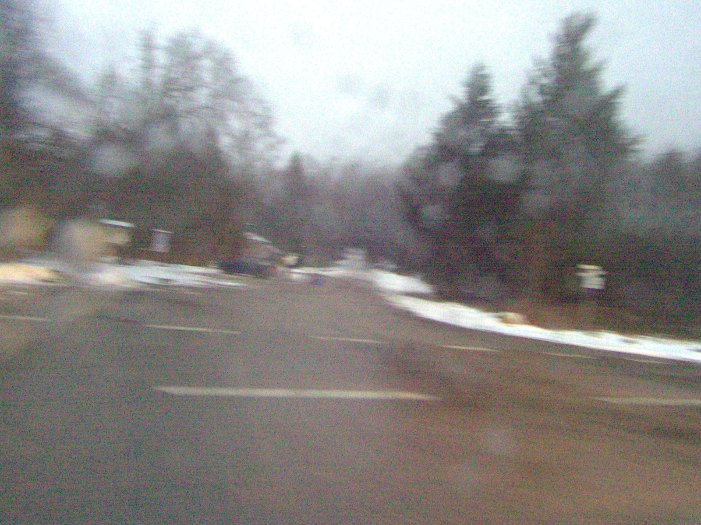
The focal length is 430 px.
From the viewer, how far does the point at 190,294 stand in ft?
47.3

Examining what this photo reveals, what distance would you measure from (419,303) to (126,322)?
1994 cm

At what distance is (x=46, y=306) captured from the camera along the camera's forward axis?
876cm

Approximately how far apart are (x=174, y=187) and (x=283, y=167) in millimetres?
8104

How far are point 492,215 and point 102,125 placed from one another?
24568mm

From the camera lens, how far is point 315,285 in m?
29.6

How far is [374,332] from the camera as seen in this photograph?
10.4 meters

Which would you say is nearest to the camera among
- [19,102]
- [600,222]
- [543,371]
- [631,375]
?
[543,371]

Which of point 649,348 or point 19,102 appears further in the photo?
point 19,102

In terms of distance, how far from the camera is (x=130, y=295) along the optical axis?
12.0 metres

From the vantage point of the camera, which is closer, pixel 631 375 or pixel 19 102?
pixel 631 375

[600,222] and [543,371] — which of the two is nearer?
[543,371]

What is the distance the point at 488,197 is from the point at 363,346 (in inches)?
1034

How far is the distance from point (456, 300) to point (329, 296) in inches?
469

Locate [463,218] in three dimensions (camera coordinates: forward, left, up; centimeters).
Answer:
(3007, -801, 297)

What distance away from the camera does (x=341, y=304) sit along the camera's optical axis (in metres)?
18.1

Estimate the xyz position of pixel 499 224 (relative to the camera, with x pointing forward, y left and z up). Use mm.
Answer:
(32464, -11413, 2832)

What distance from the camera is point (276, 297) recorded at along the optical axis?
1704cm

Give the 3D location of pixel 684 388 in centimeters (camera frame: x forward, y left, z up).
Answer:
(790, -646, -234)

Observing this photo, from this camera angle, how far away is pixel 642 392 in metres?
7.02

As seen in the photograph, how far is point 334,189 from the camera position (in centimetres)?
6210

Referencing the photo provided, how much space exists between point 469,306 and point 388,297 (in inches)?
199

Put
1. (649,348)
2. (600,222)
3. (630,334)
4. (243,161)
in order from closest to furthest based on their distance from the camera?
(649,348) → (630,334) → (600,222) → (243,161)
